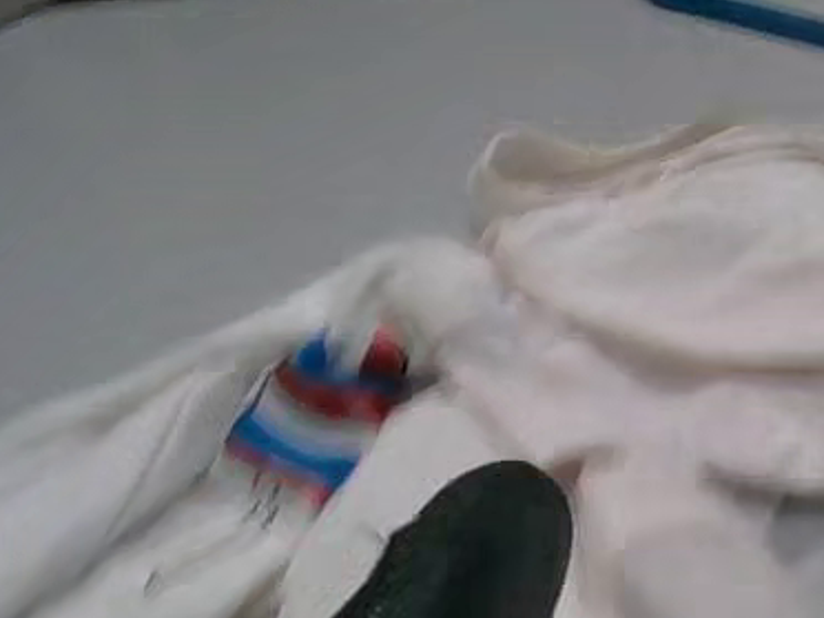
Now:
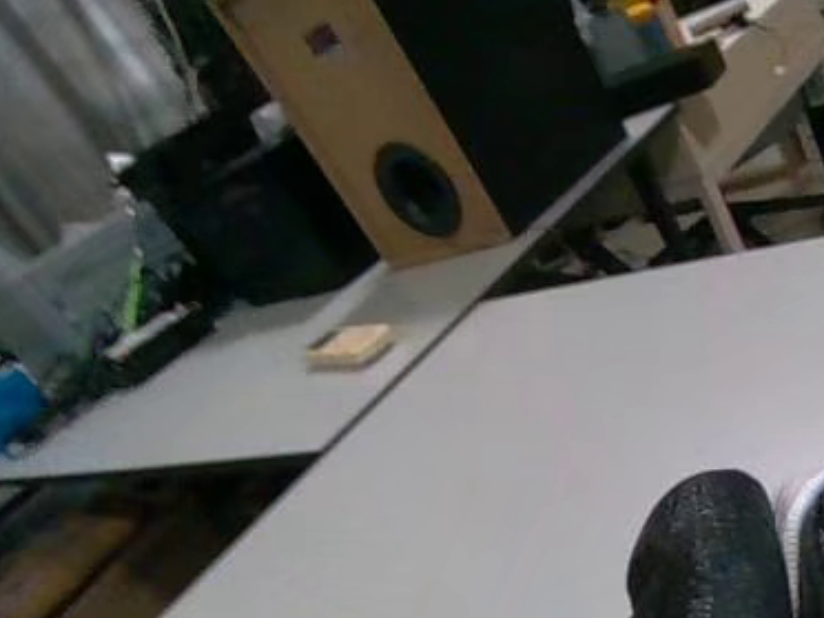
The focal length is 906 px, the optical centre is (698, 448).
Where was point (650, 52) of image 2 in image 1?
out of view
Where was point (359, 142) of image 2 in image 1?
out of view
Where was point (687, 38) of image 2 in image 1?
out of view
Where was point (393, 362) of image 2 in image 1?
out of view
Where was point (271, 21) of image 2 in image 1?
out of view
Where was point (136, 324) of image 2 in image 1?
out of view
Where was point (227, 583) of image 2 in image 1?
out of view
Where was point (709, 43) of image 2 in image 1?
out of view
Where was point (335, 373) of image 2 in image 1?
out of view
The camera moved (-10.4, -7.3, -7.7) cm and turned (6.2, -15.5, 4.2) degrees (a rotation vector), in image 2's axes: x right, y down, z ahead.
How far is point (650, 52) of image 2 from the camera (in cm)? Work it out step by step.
In image 1: out of view, so can't triangulate
Depth: about 122.4 cm
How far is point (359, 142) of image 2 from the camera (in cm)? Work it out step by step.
In image 1: out of view, so can't triangulate
Depth: about 96.8 cm
